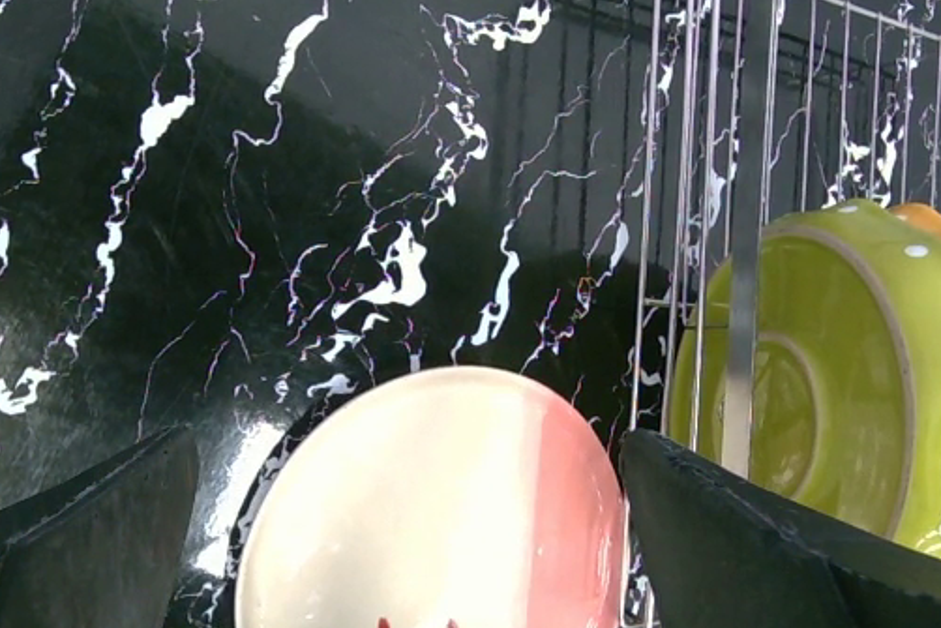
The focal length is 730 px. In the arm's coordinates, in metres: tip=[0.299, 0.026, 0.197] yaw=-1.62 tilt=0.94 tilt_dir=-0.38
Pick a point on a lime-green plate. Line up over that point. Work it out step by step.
Lime-green plate: at (885, 387)
Where the gripper would land: (241, 399)
Offset right in the image ≈ 0.184 m
Offset up in the image ≈ 0.011 m
Image right, in the arm's axes = (cos(yaw), sin(yaw)) = (cos(-1.62), sin(-1.62)) = (-0.049, -0.999)
Image up, in the arm's axes = (-sin(yaw), cos(yaw)) = (0.999, -0.049)
Move = offset right × image right + offset up × image up = 0.184 × (-0.049, -0.999) + 0.011 × (0.999, -0.049) = (0.002, -0.184) m
New position = tip + move = (0.299, 0.026) + (0.002, -0.184) = (0.301, -0.158) m
Length of the move = √(0.002² + (-0.184)²) = 0.184 m
Lined up to begin with (within 0.02 m)? 0.184 ≥ 0.02, so no
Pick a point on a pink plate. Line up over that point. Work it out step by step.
Pink plate: at (432, 568)
Where the gripper would land: (241, 399)
Offset right in the image ≈ 0.091 m
Offset up in the image ≈ -0.083 m
Image right, in the arm's axes = (cos(yaw), sin(yaw)) = (cos(-1.62), sin(-1.62)) = (-0.049, -0.999)
Image up, in the arm's axes = (-sin(yaw), cos(yaw)) = (0.999, -0.049)
Move = offset right × image right + offset up × image up = 0.091 × (-0.049, -0.999) + (-0.083) × (0.999, -0.049) = (-0.087, -0.087) m
New position = tip + move = (0.299, 0.026) + (-0.087, -0.087) = (0.212, -0.061) m
Length of the move = √((-0.087)² + (-0.087)²) = 0.123 m
Lined up to begin with (within 0.02 m)? 0.123 ≥ 0.02, so no
